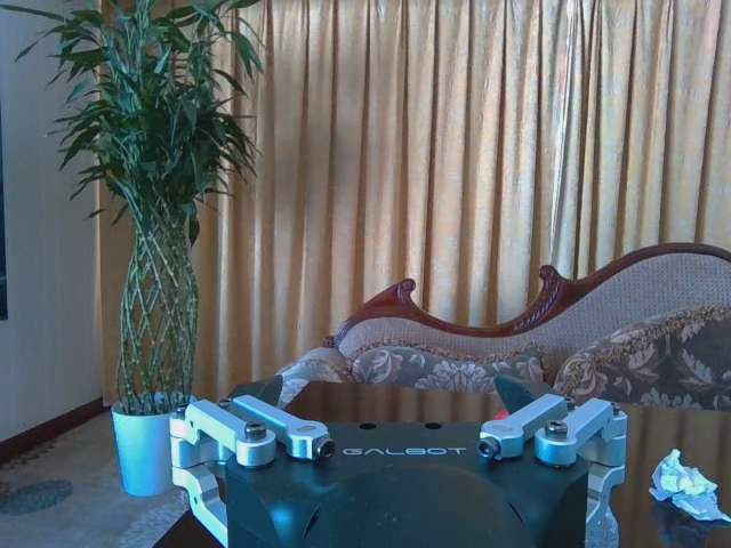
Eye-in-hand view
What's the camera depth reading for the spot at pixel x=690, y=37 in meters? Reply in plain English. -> The distance from the camera to the spot at pixel x=690, y=37 is 2.15 m.
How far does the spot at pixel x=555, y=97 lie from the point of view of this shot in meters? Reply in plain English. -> The spot at pixel x=555, y=97 is at a depth of 2.20 m.
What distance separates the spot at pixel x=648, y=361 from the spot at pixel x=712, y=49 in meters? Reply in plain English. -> In the real scene, the spot at pixel x=648, y=361 and the spot at pixel x=712, y=49 are separated by 1.68 m, point to point.
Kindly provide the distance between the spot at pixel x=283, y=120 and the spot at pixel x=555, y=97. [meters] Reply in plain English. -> The distance separating the spot at pixel x=283, y=120 and the spot at pixel x=555, y=97 is roughly 1.38 m.
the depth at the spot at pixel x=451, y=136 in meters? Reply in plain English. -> From the lens, the spot at pixel x=451, y=136 is about 2.27 m away.
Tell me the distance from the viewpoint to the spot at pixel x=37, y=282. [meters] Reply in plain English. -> The spot at pixel x=37, y=282 has a depth from the camera of 2.15 m.
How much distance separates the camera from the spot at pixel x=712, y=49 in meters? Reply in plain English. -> Along the camera's viewing axis, the spot at pixel x=712, y=49 is 2.13 m out.
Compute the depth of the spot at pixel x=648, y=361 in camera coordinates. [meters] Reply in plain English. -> The spot at pixel x=648, y=361 has a depth from the camera of 1.47 m.
